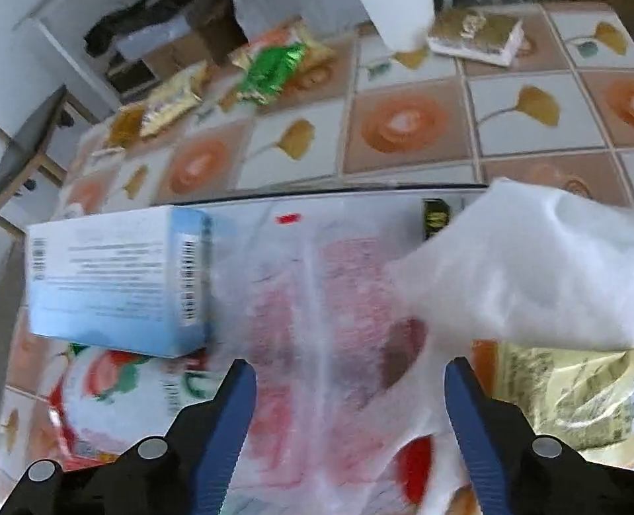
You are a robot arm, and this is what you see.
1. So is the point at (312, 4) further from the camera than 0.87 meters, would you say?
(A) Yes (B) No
A
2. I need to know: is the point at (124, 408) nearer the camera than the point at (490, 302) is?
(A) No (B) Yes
A
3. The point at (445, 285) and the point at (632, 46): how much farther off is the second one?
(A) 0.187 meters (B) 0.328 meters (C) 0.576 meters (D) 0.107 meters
D
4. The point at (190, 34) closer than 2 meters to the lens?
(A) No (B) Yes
B
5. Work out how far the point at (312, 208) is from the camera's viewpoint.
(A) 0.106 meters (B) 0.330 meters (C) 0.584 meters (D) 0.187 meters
D
